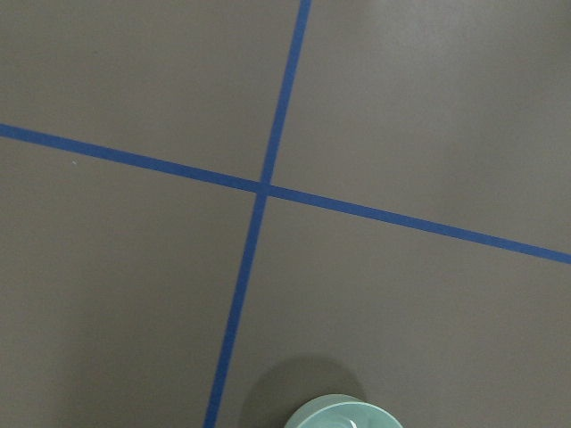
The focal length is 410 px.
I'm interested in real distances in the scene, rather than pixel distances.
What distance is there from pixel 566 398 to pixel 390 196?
0.944ft

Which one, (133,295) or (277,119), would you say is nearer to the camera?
(133,295)

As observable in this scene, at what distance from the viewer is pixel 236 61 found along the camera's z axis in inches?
14.52

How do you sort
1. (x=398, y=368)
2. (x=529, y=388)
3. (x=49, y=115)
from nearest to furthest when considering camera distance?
1. (x=49, y=115)
2. (x=398, y=368)
3. (x=529, y=388)

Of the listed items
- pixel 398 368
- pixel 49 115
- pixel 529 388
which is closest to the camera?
pixel 49 115

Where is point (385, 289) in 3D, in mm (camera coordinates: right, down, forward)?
(95, 69, 393)

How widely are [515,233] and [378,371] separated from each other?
0.648ft

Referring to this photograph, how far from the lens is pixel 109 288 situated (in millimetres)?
345

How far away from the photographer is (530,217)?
0.426 metres

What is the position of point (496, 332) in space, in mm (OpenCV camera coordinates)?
(211, 116, 416)

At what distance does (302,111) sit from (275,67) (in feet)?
0.150

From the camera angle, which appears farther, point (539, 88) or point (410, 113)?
point (539, 88)

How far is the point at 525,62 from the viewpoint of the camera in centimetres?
42.8

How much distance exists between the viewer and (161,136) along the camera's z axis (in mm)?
355

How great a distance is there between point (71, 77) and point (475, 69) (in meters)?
0.376

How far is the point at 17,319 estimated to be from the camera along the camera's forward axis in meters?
0.331

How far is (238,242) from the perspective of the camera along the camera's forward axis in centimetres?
36.7

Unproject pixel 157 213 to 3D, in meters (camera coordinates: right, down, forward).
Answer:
(-0.109, -0.002, 0.353)

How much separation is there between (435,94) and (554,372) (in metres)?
0.312

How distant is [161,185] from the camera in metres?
0.354

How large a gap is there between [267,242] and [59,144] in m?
0.190

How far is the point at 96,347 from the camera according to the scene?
34.2 centimetres

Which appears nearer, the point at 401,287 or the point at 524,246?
the point at 401,287
